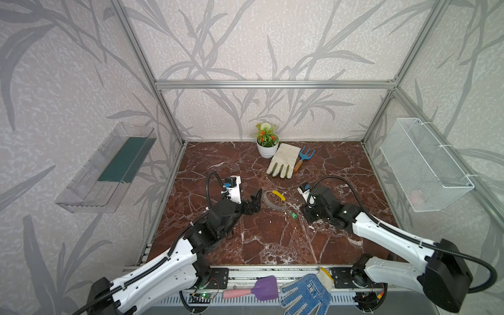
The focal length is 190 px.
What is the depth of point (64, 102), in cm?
55.2
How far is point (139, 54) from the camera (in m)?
0.840
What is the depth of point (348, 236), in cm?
86.1
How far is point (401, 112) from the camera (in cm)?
97.3
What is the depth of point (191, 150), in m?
1.200
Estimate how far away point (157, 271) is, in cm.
45.8
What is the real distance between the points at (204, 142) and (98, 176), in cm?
63.1
